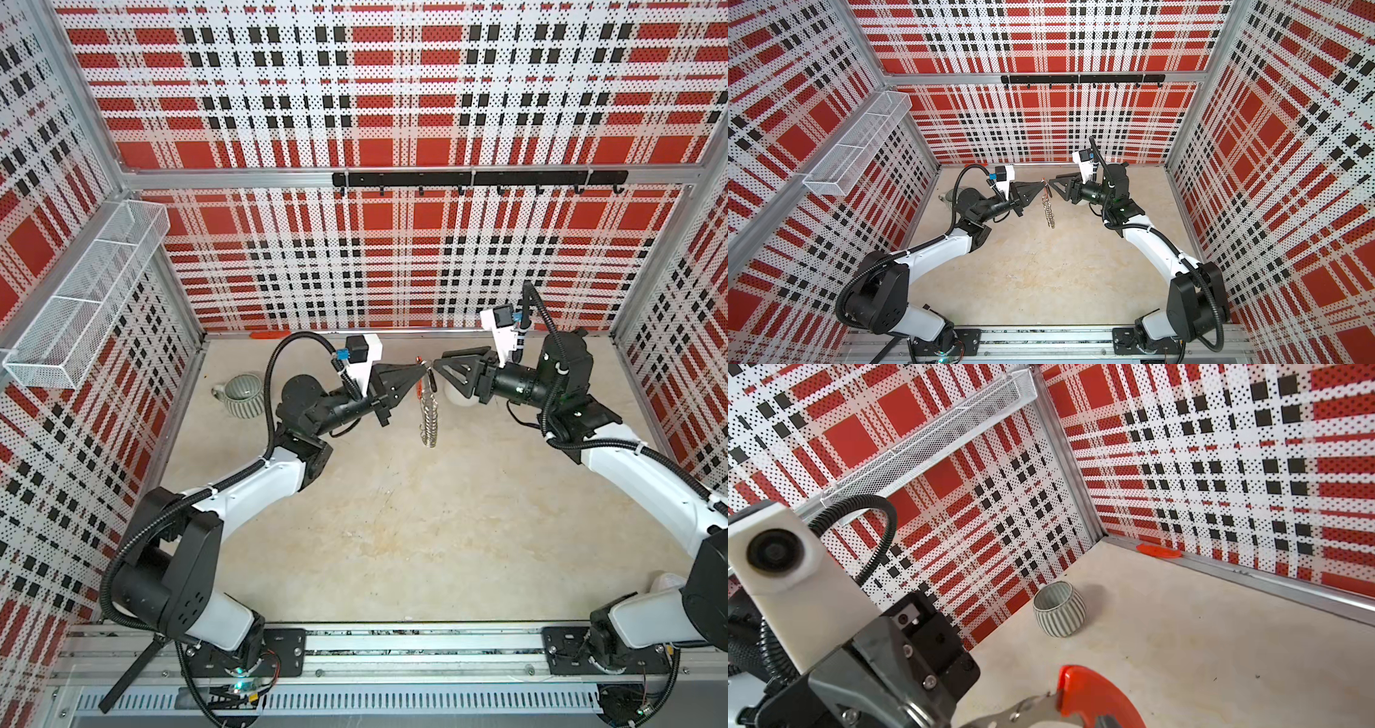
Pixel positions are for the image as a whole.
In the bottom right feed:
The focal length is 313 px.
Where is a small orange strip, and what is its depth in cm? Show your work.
Location: (1159, 549)
Endpoints: (1136, 547), (1182, 556)
Span in pixels = √((1182 − 1136)² + (556 − 547)²) = 47 px
Actual span ≈ 10.2 cm
Depth = focal length × actual span ÷ span in pixels = 313 × 10.2 ÷ 47 = 67.9 cm
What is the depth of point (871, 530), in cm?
66.4
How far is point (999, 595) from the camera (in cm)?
83.0
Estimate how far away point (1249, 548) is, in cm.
55.6
